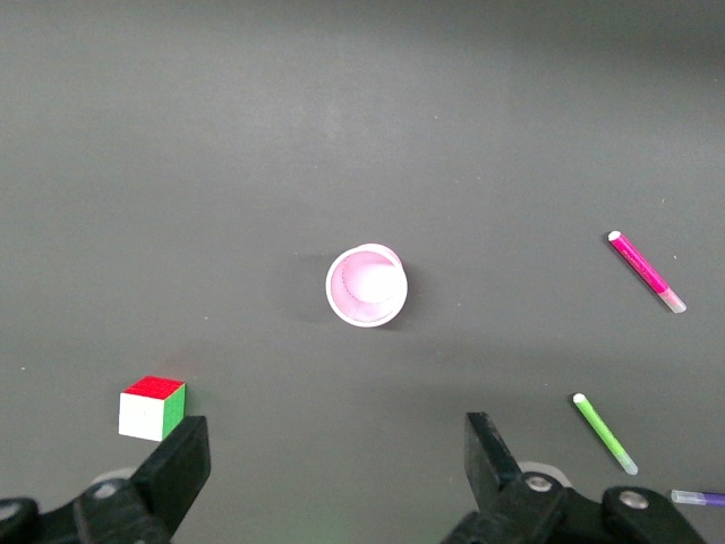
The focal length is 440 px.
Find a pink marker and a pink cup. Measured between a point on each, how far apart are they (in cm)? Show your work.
Pink marker: at (625, 248), depth ≈ 53.8 cm
Pink cup: at (366, 286), depth ≈ 57.0 cm
Offset in the image plane ≈ 32.4 cm
Depth offset = 57.0 - 53.8 = 3.2 cm
Total distance = √(offset in the image plane² + depth offset²) = √(32.4² + 3.2²) = 32.6 cm
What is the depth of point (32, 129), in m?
0.59
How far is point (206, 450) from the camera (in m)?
0.16
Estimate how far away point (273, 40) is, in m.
0.55
